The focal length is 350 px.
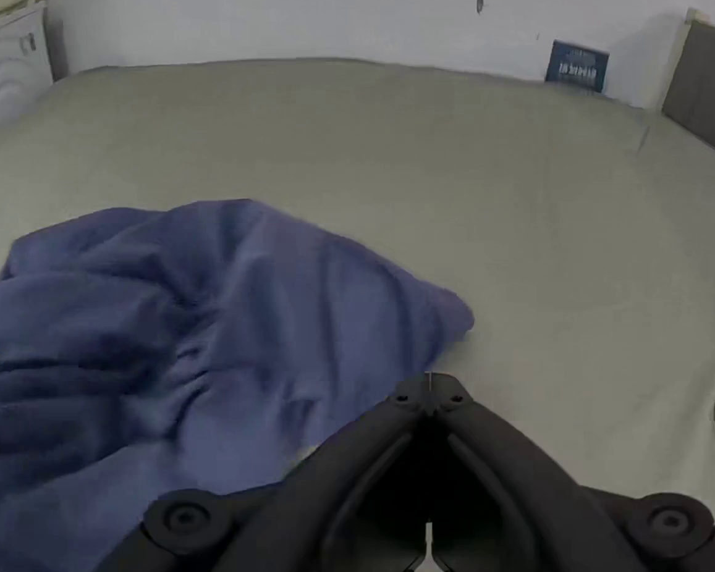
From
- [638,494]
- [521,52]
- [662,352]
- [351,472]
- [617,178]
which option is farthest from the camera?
[521,52]

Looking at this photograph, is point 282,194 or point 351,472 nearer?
point 351,472

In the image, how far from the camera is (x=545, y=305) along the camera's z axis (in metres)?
0.253

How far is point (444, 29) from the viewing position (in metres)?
0.699

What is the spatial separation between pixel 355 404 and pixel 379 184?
0.247m

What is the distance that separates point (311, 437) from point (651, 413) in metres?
0.230

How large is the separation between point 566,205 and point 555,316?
6.30 inches

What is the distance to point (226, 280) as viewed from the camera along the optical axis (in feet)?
0.791

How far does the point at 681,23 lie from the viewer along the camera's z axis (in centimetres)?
45.4

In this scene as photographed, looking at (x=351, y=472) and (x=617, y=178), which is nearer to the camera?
(x=351, y=472)

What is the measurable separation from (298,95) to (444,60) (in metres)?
0.455

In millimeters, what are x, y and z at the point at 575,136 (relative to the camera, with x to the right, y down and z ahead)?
(340, -230, 442)

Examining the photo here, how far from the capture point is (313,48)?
80.8 cm

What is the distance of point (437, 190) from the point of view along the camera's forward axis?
35.7cm

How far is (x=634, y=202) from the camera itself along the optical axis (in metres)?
0.326

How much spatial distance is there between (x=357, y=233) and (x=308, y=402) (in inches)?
6.57

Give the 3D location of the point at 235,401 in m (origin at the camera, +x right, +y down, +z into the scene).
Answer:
(-0.075, 0.071, 0.204)

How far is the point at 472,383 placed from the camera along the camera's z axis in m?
0.221

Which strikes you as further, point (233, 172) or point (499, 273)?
point (233, 172)

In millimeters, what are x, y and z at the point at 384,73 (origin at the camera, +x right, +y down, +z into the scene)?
(43, -458, 666)

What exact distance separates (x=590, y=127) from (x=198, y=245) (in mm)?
617

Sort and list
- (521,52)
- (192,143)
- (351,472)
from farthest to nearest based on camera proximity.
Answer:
(521,52), (192,143), (351,472)

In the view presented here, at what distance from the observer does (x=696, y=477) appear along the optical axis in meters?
0.143
